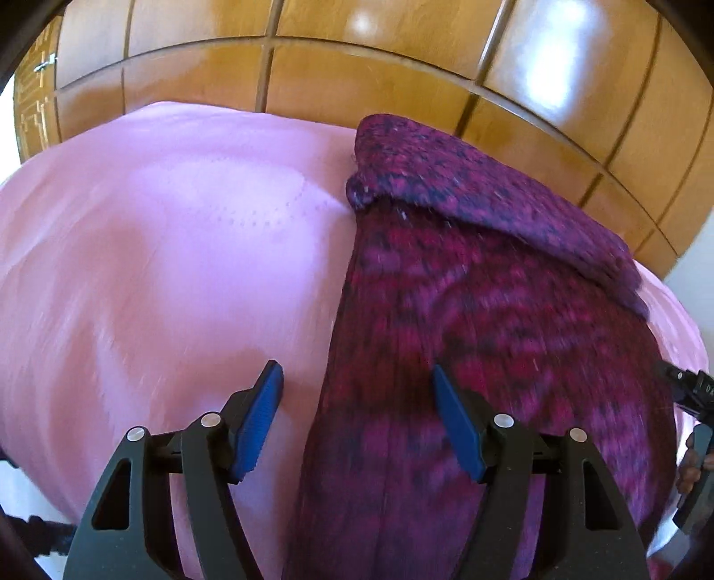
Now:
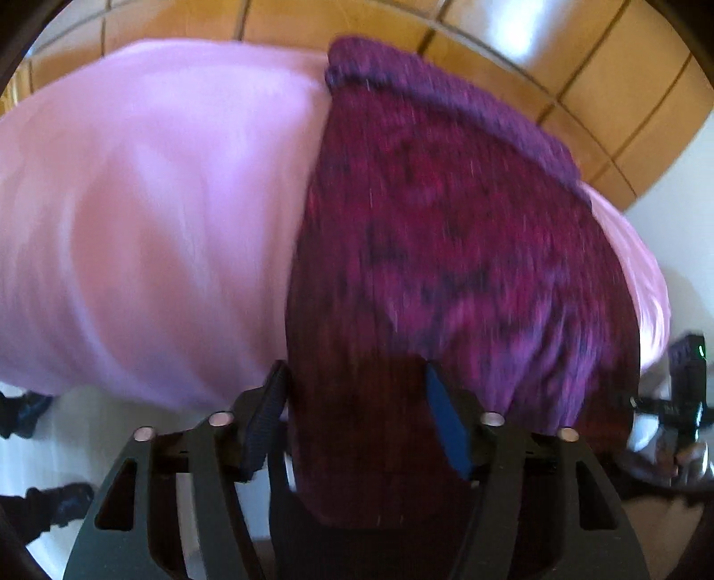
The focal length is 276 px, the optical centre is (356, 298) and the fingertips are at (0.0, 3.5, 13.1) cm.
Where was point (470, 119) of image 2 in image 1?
[532, 244]
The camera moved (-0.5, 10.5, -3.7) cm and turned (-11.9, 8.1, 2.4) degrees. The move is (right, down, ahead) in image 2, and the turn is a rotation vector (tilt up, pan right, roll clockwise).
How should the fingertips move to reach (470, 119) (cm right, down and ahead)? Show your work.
Match in image 1: (532, 244)
Lens distortion: too large to triangulate
Estimated depth: about 21.1 cm
Right of the camera: about 11.2 cm
Down from the camera: about -17.5 cm
Offset = (right, down, depth) - fingertips = (11.2, -17.5, 21.1) - (0.0, 3.5, 13.1) = (11.2, -21.0, 8.0) cm
If I closed now, would that point be between the fingertips? no
